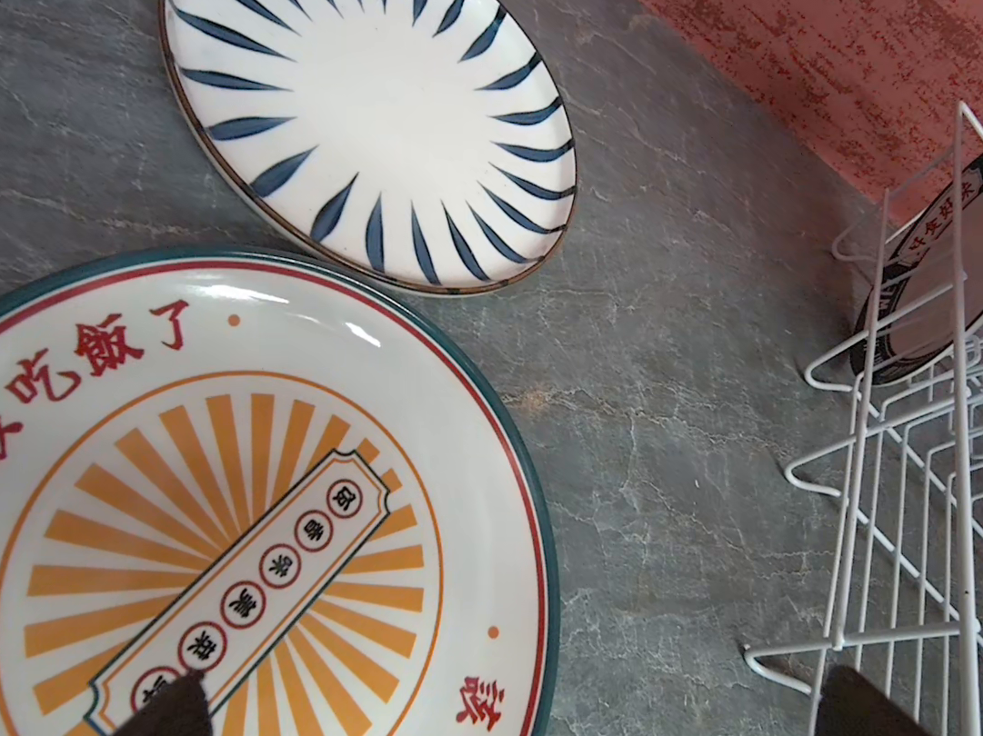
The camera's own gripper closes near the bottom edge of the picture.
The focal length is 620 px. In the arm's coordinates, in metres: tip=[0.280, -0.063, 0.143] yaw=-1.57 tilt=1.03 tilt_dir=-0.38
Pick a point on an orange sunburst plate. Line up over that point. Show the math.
Orange sunburst plate: pixel (123, 571)
Where the gripper would land: (297, 696)
Error right in the image ≈ -0.052 m
Error up in the image ≈ 0.030 m
Image right, in the arm's axes = (cos(yaw), sin(yaw)) = (cos(-1.57), sin(-1.57)) = (0.001, -1.000)
Image up, in the arm's axes = (-sin(yaw), cos(yaw)) = (1.000, 0.001)
Move = error right · image right + error up · image up = -0.052 · (0.001, -1.000) + 0.030 · (1.000, 0.001) = (0.030, 0.052) m
New position = tip + move = (0.280, -0.063) + (0.030, 0.052) = (0.310, -0.011) m
Distance to move = √(0.030² + 0.052²) = 0.060 m
Already lined up (within 0.02 m)? 0.060 ≥ 0.02, so no
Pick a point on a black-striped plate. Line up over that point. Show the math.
Black-striped plate: pixel (368, 89)
Where the gripper would land: (297, 696)
Error right in the image ≈ -0.001 m
Error up in the image ≈ 0.239 m
Image right, in the arm's axes = (cos(yaw), sin(yaw)) = (cos(-1.57), sin(-1.57)) = (0.001, -1.000)
Image up, in the arm's axes = (-sin(yaw), cos(yaw)) = (1.000, 0.001)
Move = error right · image right + error up · image up = -0.001 · (0.001, -1.000) + 0.239 · (1.000, 0.001) = (0.239, 0.001) m
New position = tip + move = (0.280, -0.063) + (0.239, 0.001) = (0.519, -0.062) m
Distance to move = √(0.239² + 0.001²) = 0.239 m
Already lined up (within 0.02 m)? 0.239 ≥ 0.02, so no
